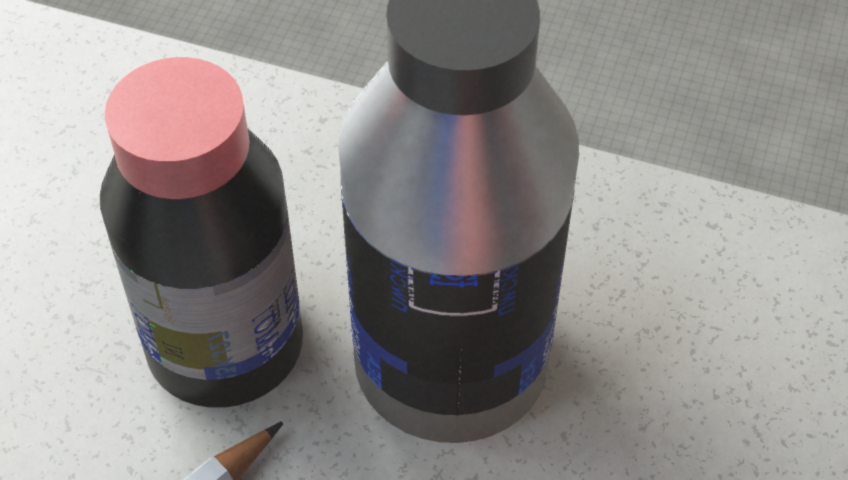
d(the bottle @ [200, 234], the point at [52, 442])	87 mm
3D dist the point at [168, 343] to the point at [471, 325]	79 mm
the point at [505, 99] or the point at [471, 325] farther away	The point at [471, 325]
camera range to the bottle @ [200, 234]	311 mm
the point at [52, 442] camera range	362 mm
